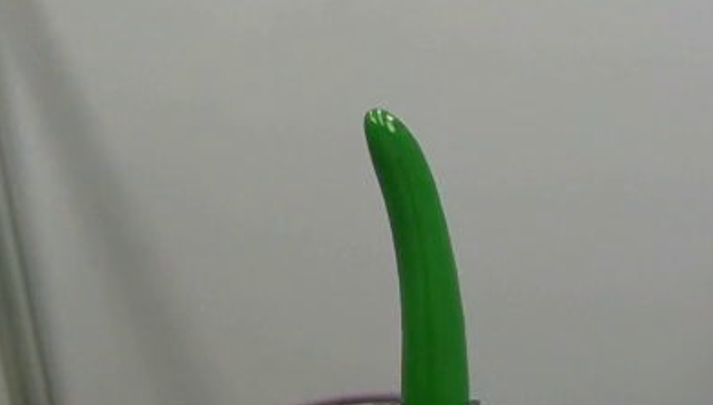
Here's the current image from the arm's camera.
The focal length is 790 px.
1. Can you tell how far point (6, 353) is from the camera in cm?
71.7 cm
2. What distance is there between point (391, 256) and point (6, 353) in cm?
34.4 cm
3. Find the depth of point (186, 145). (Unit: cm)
71.2 cm
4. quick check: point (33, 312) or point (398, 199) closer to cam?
Point (398, 199)
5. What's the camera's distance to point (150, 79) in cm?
71.2 cm
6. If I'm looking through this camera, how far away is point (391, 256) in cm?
68.6 cm
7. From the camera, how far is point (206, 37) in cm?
69.7 cm
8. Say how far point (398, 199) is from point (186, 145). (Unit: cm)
59.3 cm
